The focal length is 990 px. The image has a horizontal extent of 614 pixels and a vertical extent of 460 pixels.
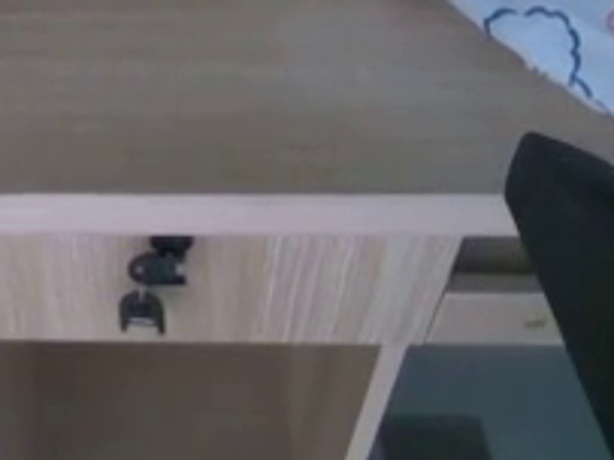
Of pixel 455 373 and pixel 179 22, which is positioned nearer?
pixel 179 22

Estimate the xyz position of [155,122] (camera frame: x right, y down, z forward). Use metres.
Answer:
(-0.071, -0.051, 0.472)

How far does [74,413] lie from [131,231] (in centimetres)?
56.1

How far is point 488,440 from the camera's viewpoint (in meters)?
1.15

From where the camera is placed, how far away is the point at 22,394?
822 millimetres

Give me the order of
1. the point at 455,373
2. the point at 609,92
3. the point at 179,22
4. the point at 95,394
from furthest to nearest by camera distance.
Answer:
the point at 455,373 > the point at 95,394 > the point at 179,22 > the point at 609,92

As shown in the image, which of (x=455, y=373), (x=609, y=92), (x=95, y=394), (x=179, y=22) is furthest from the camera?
(x=455, y=373)

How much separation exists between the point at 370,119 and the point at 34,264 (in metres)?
0.18

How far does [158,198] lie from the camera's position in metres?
0.45

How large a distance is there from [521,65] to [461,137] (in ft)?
0.20

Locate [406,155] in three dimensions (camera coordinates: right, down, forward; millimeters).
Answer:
(44, -33, 478)

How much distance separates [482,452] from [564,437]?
0.09m

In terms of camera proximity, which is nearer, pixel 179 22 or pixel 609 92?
pixel 609 92

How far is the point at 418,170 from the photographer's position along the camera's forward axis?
474mm

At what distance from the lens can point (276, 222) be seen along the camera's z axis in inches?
18.22

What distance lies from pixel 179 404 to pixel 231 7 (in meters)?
0.55

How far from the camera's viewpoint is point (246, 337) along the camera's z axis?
0.56 m

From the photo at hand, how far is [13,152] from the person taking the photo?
0.45 m

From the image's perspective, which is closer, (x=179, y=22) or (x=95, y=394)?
(x=179, y=22)

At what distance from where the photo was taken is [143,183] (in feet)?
1.47

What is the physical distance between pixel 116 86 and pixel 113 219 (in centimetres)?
7.5

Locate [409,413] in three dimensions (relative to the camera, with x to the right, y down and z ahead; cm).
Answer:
(10.9, 20.5, 115.9)

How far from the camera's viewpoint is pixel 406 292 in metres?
0.54
